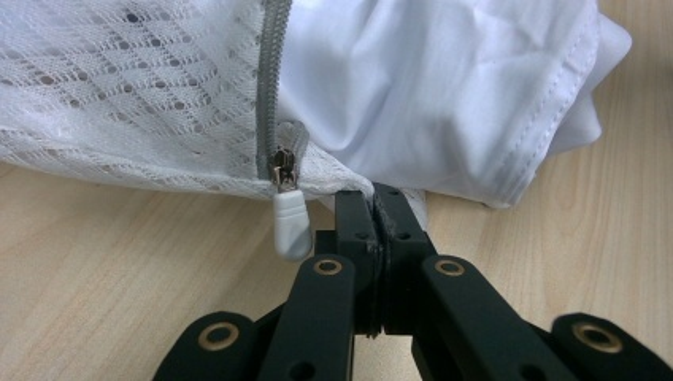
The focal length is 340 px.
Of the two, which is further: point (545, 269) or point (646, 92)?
point (646, 92)

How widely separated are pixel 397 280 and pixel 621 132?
0.20m

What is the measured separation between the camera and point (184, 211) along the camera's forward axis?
121 millimetres

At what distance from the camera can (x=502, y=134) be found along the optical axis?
100 millimetres

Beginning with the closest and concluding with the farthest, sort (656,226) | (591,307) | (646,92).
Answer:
(591,307) < (656,226) < (646,92)

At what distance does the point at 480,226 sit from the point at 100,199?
14.4 centimetres

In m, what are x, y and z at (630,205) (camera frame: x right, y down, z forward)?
(0.147, 0.008, 0.169)

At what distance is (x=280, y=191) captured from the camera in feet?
0.28

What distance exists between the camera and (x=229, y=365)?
4.9 cm

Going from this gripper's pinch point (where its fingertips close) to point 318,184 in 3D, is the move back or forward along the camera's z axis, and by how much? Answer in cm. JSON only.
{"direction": "back", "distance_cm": 1.9}

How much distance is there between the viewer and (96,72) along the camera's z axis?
0.381 ft

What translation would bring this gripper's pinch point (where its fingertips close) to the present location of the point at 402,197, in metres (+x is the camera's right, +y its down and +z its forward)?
(0.008, -0.004, -0.016)

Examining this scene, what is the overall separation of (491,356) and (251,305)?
0.08m

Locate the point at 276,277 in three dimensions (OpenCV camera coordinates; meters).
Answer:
(-0.020, 0.030, 0.117)

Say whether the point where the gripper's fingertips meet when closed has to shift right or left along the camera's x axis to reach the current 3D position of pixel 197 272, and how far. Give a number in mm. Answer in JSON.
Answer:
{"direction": "left", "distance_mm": 56}

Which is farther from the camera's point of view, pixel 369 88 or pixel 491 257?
pixel 491 257

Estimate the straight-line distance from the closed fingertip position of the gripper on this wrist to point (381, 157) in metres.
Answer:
0.02

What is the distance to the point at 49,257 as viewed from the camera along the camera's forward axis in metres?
0.10

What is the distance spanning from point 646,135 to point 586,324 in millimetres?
205

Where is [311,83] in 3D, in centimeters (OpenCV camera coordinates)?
(-0.7, -3.2, 10.2)

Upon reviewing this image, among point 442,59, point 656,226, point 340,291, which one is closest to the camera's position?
point 340,291

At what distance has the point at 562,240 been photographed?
0.492 ft

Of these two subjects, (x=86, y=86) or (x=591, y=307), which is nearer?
(x=86, y=86)

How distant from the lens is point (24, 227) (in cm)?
10.7

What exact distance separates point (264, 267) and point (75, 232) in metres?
0.06

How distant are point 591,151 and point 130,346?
0.22 meters

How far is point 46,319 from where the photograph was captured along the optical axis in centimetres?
9.8
